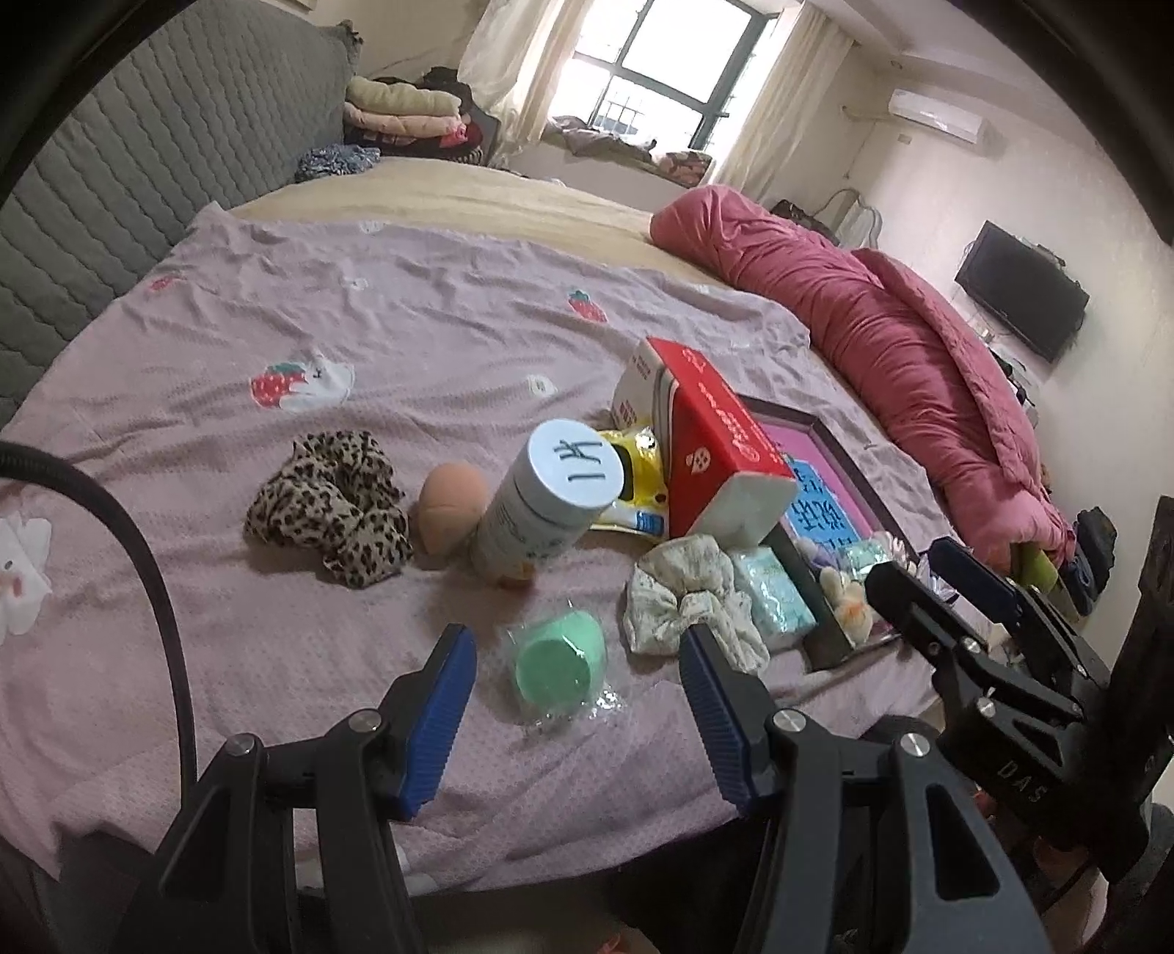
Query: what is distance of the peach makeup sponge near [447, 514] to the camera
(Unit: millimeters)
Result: Estimated at 242mm.
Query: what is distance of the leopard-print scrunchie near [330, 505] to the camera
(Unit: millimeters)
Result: Estimated at 208mm.
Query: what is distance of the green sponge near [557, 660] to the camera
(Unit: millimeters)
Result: Estimated at 200mm.
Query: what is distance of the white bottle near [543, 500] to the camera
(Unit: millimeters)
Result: Estimated at 191mm.
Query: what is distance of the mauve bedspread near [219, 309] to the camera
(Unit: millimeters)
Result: Estimated at 319mm.
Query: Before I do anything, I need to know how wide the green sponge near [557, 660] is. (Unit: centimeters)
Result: It measures about 4.6cm.
